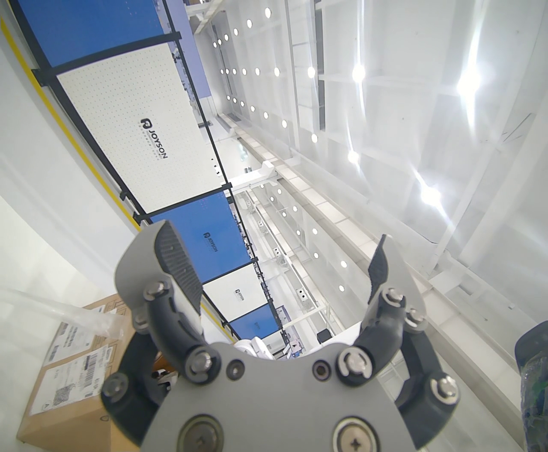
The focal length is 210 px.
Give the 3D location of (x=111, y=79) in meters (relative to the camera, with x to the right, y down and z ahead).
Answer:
(-1.458, -1.269, 1.648)

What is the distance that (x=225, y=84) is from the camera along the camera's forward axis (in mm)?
14718

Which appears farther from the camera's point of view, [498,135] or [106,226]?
[498,135]

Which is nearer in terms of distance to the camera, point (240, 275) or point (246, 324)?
point (240, 275)

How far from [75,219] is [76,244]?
20.9cm

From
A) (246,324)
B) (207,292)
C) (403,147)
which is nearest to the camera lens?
(207,292)

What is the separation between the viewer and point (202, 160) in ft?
7.700

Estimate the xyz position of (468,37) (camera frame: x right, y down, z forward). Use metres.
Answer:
(4.020, -4.022, 3.717)

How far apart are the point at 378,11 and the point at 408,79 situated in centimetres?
212.2

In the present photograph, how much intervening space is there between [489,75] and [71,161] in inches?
276.13

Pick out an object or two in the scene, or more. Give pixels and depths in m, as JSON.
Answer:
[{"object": "white wall panel", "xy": [128, 123], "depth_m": 1.878}, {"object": "blue panel", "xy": [201, 239], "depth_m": 2.979}]

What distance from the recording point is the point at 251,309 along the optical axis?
453.3 cm

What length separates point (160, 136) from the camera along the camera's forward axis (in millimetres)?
2047

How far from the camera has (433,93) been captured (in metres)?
5.005

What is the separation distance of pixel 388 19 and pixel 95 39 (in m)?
7.044

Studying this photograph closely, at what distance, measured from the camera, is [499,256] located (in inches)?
195.59

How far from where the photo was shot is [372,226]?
29.569 feet

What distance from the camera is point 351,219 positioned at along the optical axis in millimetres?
9583
